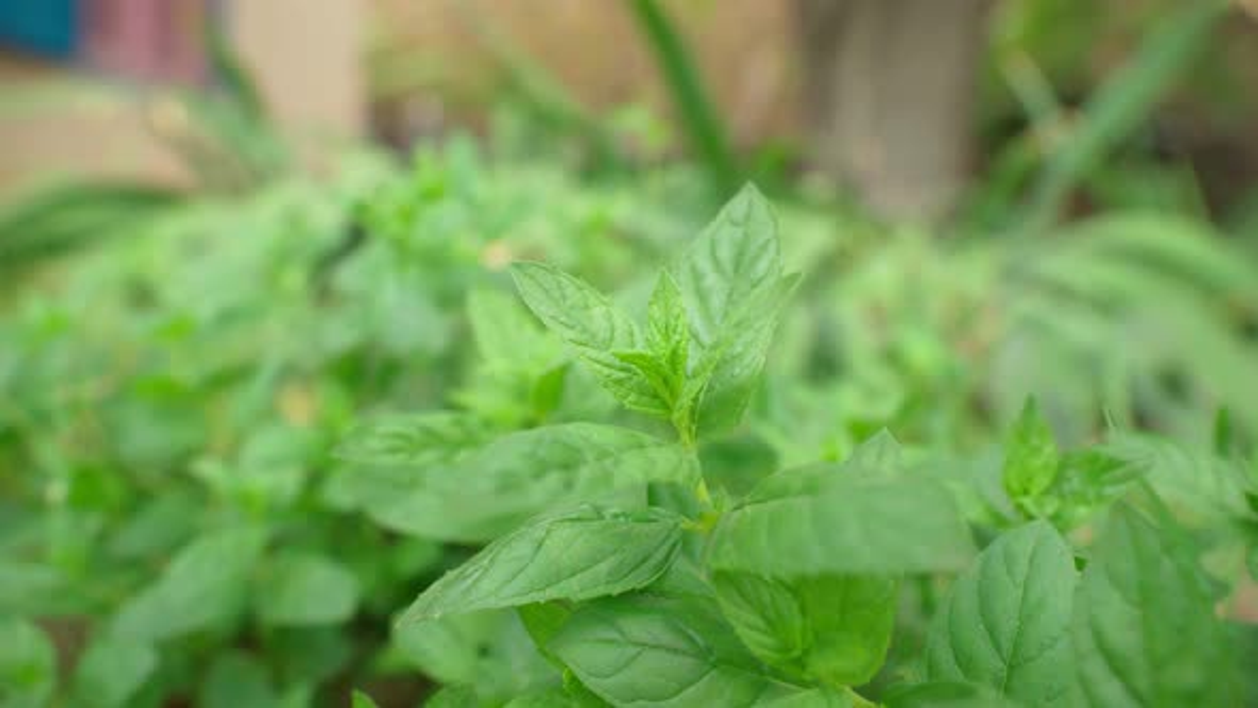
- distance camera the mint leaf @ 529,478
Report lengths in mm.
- Somewhere near 204 millimetres.
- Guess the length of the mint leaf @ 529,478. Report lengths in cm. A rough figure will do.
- I'd say 5 centimetres.
